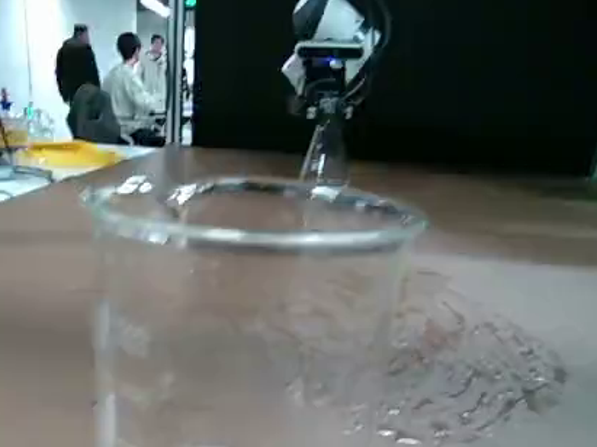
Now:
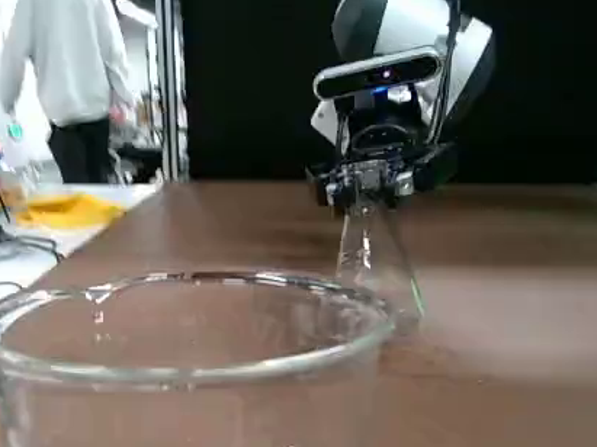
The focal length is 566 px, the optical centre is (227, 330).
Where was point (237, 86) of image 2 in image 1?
[242, 56]
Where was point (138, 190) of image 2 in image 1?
[139, 148]
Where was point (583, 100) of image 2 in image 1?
[575, 94]
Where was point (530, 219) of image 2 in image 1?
[509, 192]
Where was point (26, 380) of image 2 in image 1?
moved
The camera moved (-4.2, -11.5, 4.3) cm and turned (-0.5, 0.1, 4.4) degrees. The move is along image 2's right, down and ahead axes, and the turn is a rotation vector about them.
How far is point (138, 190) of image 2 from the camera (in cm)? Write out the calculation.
Same point in image 1: (139, 148)
Lens distortion: small
Without the rotation = (139, 148) rotated by (0.5, -0.1, -4.4) degrees = (124, 150)
Parallax in y = 150 - 190 = -40 px
Pixels from centre = 150 - 330 = -180 px
Depth = (focal length * move down - pixels from centre * move ahead) / parallax = (566 * (-11.5) - (-180) * 4.3) / (-40) = (-6509 - (-774)) / (-40) = -5735 / (-40) = 143.4 cm
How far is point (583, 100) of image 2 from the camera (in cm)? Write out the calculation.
Same point in image 1: (575, 94)
Lens distortion: small
Without the rotation = (575, 94) rotated by (0.5, -0.1, -4.4) degrees = (556, 62)
Parallax in y = 62 - 100 = -38 px
Pixels from centre = 62 - 330 = -268 px
Depth = (focal length * move down - pixels from centre * move ahead) / parallax = (566 * (-11.5) - (-268) * 4.3) / (-38) = (-6509 - (-1152.4)) / (-38) = -5356.6 / (-38) = 141.0 cm
